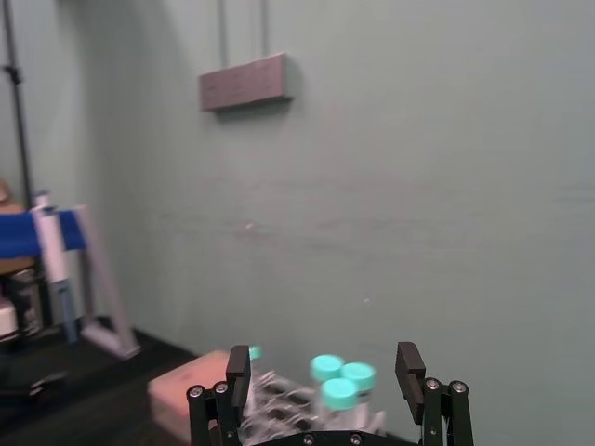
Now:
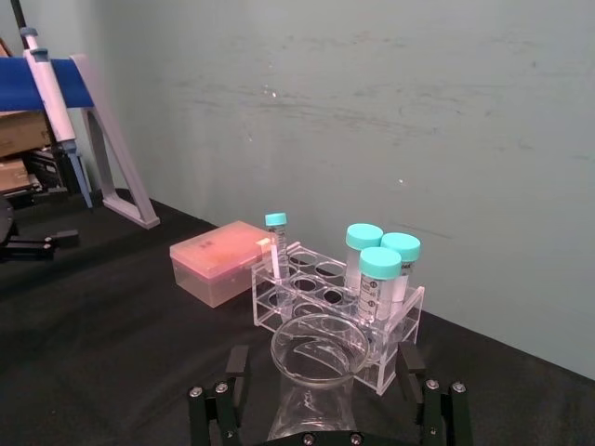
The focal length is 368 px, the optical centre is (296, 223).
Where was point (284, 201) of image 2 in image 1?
[259, 322]
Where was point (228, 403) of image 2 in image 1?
on the gripper
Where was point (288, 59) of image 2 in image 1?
[261, 196]
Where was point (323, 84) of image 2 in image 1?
[291, 217]
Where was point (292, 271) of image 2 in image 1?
[266, 401]
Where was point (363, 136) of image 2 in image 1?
[330, 261]
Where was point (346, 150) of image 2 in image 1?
[315, 273]
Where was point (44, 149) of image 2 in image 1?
[21, 272]
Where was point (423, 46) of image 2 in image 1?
[372, 189]
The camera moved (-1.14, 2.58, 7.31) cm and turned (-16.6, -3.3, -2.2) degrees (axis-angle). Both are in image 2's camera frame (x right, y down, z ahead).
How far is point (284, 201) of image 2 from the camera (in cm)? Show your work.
In image 1: (259, 322)
Lens distortion: small
Corrected for the turn = (259, 322) rotated by (16.6, 3.3, 2.2) degrees = (280, 212)
Shift in y = 212 − 201 = 11 px
Pixels from centre = 212 − 223 = -11 px
Depth = (focal length × move down − pixels from centre × move ahead) / shift = (368 × 2.58 − (-11) × 7.31) / 11 = (949.44 − (-80.41)) / 11 = 1029.85 / 11 = 93.6 cm
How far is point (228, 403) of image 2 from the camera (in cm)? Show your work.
In image 1: it moves with the camera, so can't triangulate
Depth by eye ≈ 12.4 cm
